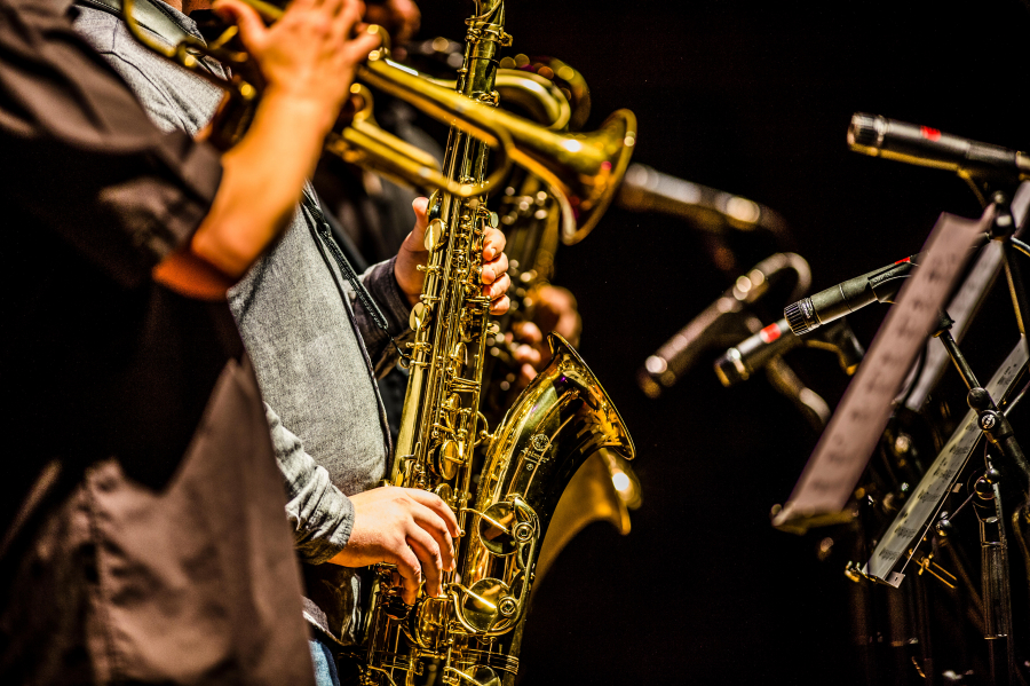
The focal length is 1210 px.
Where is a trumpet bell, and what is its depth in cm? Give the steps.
Position in the image: (589, 172)
Edge pixels: (562, 242), (619, 110)
Size in the image = √((619 − 562)² + (242 − 110)²) = 144 px
Actual size ≈ 12.0 cm
Depth = focal length × actual size / size in the image = 1210 × 12.0 / 144 = 100.8 cm
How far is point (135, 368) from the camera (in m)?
0.782
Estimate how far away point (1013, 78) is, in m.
1.439
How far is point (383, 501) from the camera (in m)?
1.017
